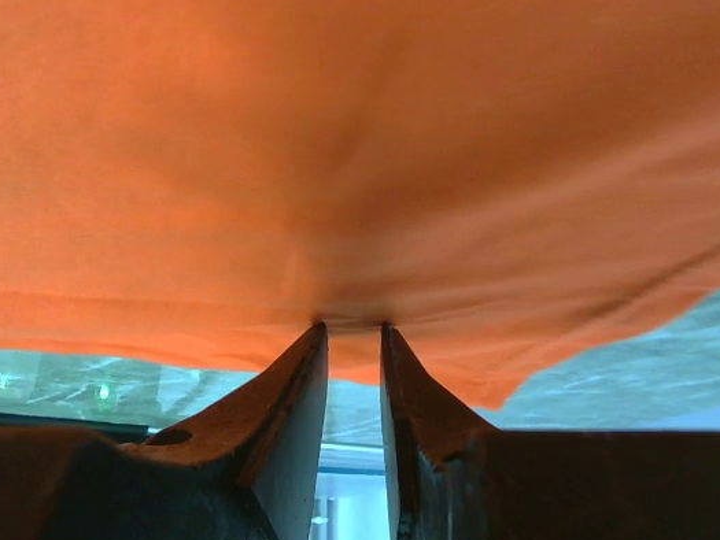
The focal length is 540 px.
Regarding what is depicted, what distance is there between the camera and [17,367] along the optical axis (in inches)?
6.91

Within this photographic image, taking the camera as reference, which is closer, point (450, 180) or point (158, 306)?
point (450, 180)

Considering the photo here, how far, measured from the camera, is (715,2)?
0.061 meters

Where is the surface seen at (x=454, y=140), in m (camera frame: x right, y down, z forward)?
(0.015, -0.020, 0.082)

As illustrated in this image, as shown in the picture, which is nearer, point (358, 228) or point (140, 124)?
point (140, 124)

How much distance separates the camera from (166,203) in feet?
0.313

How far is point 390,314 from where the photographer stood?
143mm

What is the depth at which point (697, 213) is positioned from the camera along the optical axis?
0.102 metres

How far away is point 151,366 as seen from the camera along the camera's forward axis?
0.176 meters

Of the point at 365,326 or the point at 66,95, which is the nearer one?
the point at 66,95

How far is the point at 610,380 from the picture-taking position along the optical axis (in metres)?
0.210

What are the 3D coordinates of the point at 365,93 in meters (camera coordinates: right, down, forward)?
(0.001, -0.024, 0.073)

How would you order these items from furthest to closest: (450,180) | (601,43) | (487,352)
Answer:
(487,352) > (450,180) > (601,43)

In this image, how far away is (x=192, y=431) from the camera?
79 millimetres

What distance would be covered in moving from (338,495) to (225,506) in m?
0.529

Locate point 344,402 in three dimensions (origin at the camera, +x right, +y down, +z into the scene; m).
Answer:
(-0.006, 0.056, 0.226)

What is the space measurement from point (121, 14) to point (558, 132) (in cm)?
6.1

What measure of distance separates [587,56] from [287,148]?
44 mm

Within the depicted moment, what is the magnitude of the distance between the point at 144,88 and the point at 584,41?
0.187 ft

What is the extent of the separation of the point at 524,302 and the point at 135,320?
3.93 inches

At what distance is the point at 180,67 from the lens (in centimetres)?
6.9

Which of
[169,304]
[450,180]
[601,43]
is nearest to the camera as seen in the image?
[601,43]

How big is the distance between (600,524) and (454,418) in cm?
5.5
